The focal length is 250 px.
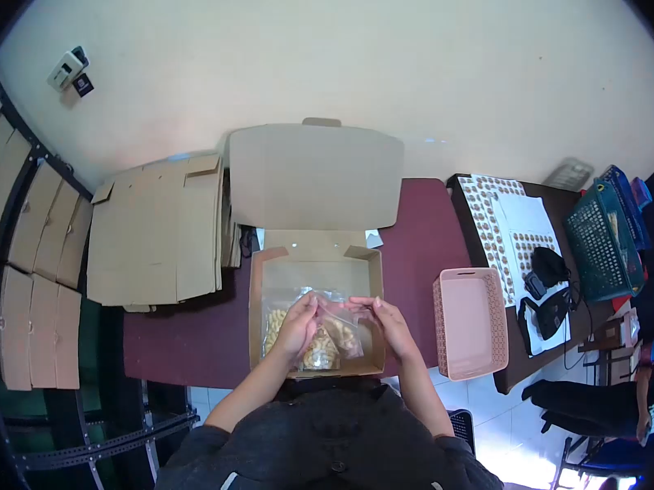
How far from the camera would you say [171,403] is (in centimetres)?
101.3

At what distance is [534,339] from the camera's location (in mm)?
585

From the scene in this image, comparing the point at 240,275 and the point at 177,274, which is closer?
the point at 177,274

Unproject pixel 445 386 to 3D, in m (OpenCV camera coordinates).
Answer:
(0.729, 0.876, 1.240)

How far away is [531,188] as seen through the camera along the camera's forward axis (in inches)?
34.60

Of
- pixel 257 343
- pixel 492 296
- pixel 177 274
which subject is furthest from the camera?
pixel 492 296

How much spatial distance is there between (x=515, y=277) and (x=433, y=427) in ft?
2.039

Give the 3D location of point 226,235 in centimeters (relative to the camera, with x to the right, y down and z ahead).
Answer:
(-28.7, -2.7, 67.9)

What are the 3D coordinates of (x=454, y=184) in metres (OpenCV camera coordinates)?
(0.501, -0.241, 0.875)

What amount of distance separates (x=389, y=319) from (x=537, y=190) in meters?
1.119

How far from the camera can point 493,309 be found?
25.77 inches

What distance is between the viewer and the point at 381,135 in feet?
2.142

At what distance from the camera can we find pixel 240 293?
68.3 centimetres

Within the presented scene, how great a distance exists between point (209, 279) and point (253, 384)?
0.262 m

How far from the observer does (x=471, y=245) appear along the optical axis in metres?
0.808

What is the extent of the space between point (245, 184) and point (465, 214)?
763 mm

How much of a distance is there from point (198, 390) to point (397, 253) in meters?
1.342

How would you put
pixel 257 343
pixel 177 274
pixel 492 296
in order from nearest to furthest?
pixel 177 274 < pixel 257 343 < pixel 492 296

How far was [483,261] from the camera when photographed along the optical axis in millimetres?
732

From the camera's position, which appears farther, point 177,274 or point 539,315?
point 539,315

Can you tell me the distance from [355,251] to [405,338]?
0.308m

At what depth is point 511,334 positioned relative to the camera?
0.581 m
